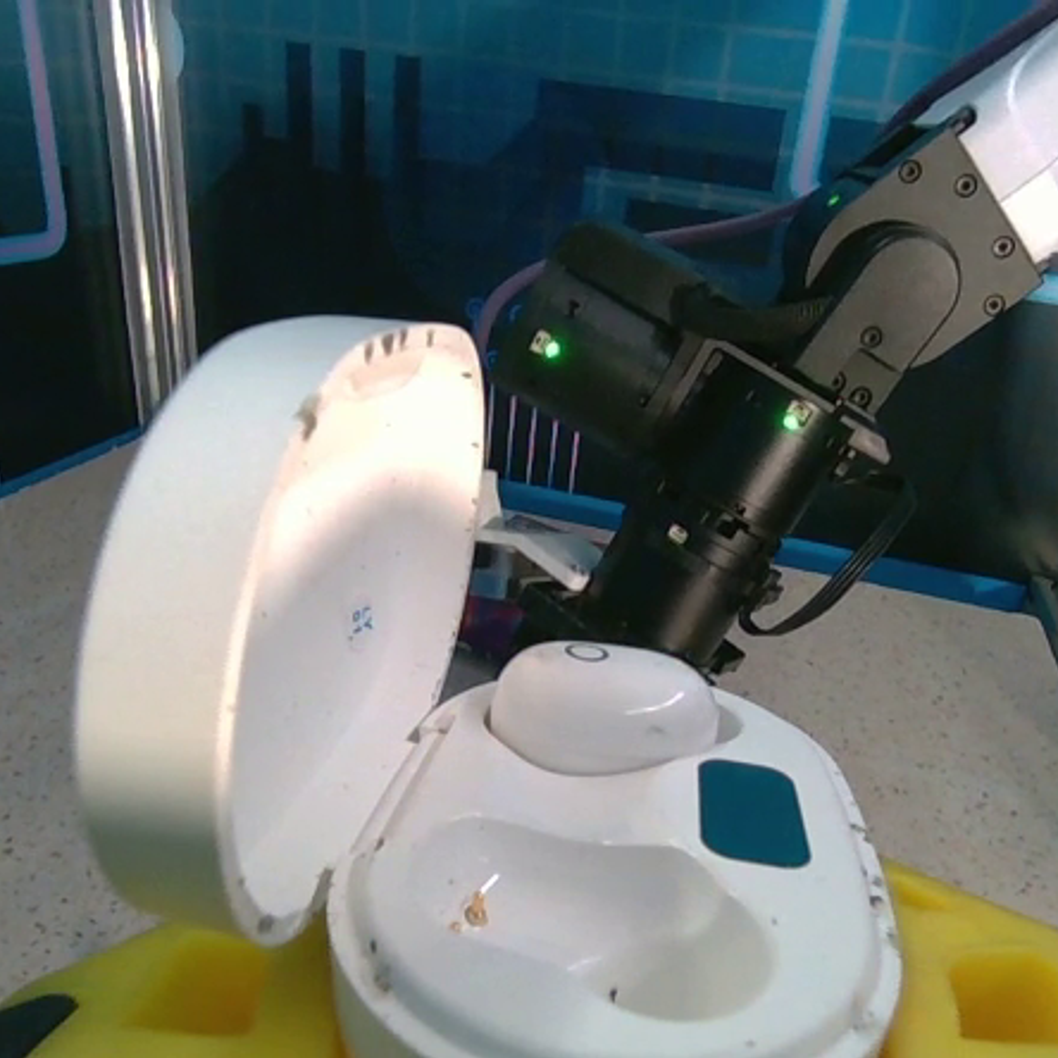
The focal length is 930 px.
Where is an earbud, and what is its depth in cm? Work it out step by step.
Pixel: (584, 708)
Endpoints: (492, 708), (718, 708)
Apparent size = 718 - 492 = 226 px
Real size ≈ 2.0 cm
Depth = focal length * real size / apparent size = 930 * 2.0 / 226 = 8.2 cm
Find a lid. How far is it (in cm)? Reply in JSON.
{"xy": [313, 689], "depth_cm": 7.0}
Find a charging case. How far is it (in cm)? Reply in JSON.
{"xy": [594, 880], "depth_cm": 6.2}
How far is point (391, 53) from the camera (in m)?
0.660
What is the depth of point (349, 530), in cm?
7.4
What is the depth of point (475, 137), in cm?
67.1
